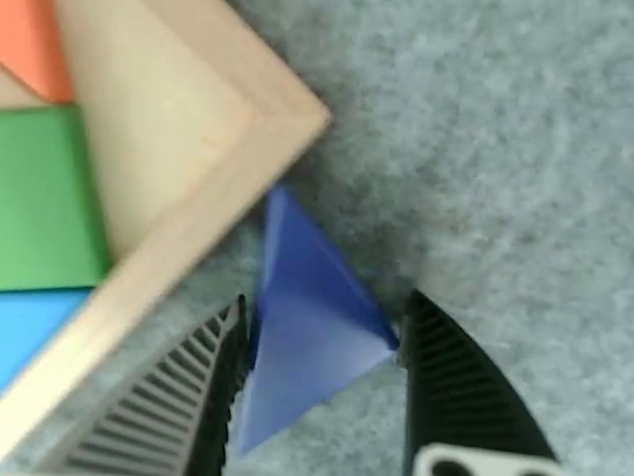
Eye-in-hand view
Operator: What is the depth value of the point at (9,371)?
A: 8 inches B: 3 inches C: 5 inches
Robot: C
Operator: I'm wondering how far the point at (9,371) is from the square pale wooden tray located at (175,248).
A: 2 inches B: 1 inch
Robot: A
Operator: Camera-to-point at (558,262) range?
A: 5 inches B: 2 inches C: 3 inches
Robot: A
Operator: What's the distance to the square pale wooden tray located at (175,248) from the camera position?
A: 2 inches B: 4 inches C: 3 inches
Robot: B
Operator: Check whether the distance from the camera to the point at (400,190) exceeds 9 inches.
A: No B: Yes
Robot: A
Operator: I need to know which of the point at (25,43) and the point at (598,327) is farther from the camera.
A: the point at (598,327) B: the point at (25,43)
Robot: A
